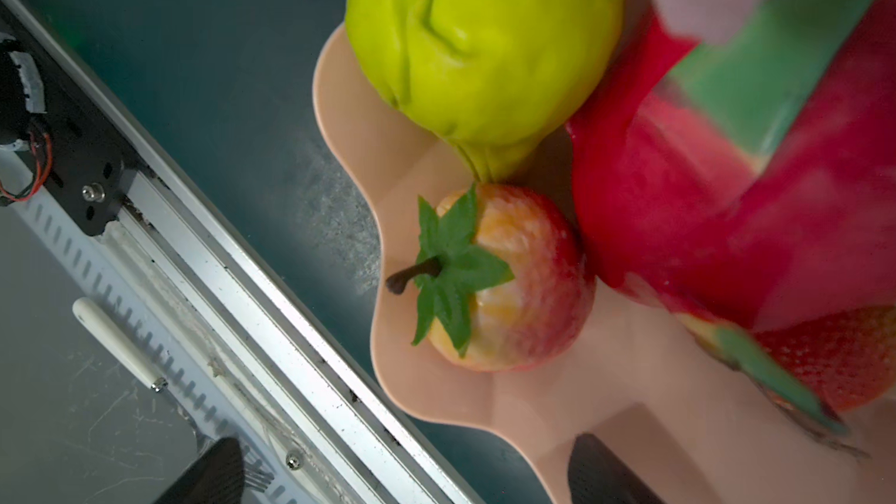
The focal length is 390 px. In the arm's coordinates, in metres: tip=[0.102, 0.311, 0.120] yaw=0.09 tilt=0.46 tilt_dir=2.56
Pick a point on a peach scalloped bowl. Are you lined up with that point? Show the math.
Peach scalloped bowl: at (768, 493)
Going straight down, the gripper lands at: (451, 352)
Gap right in the image ≈ 0.108 m
Gap up in the image ≈ -0.040 m
Image right, in the arm's axes = (cos(yaw), sin(yaw)) = (cos(0.09), sin(0.09)) = (0.996, 0.090)
Image up, in the arm's axes = (-sin(yaw), cos(yaw)) = (-0.090, 0.996)
Move = gap right · image right + gap up · image up = 0.108 · (0.996, 0.090) + (-0.040) · (-0.090, 0.996) = (0.111, -0.030) m
Target = tip + move = (0.102, 0.311) + (0.111, -0.030) = (0.213, 0.281) m
Distance to move = √(0.111² + (-0.030)²) = 0.115 m
Lined up (within 0.02 m)? 0.115 ≥ 0.02, so no
